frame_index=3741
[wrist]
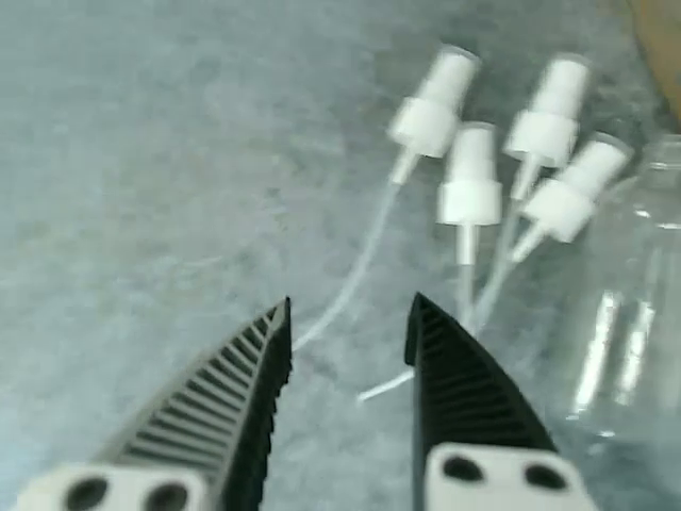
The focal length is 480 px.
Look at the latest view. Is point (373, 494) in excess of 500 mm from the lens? no
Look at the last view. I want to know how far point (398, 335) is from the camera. about 221 mm
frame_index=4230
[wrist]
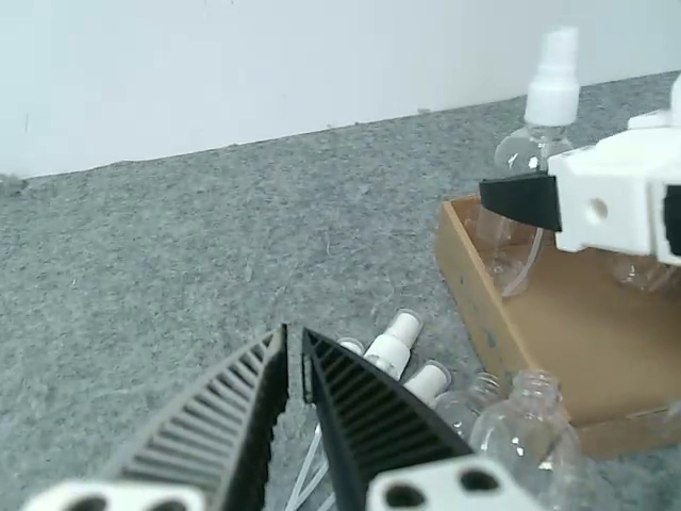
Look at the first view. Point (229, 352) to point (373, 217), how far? about 123 mm
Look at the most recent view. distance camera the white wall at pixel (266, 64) about 425 mm
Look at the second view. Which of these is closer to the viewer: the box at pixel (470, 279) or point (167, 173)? the box at pixel (470, 279)
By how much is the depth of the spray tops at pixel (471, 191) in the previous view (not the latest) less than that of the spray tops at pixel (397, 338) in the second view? 74 mm
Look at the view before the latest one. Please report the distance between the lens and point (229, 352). about 111 mm
